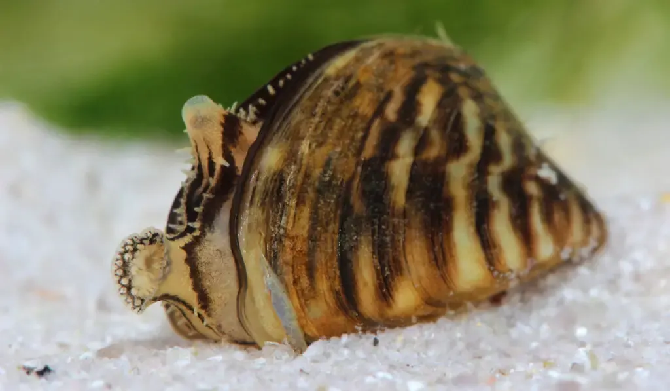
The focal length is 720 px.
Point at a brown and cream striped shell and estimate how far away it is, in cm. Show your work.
Pixel: (354, 200)
Edges: (116, 254), (549, 160)
Size in the image = √((549 − 116)² + (254 − 160)²) = 443 px
Actual size ≈ 2.5 cm
Depth = focal length × actual size / size in the image = 720 × 2.5 / 443 = 4.1 cm
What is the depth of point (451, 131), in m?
0.04
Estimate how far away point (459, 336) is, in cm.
4.1
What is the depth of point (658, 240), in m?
0.05
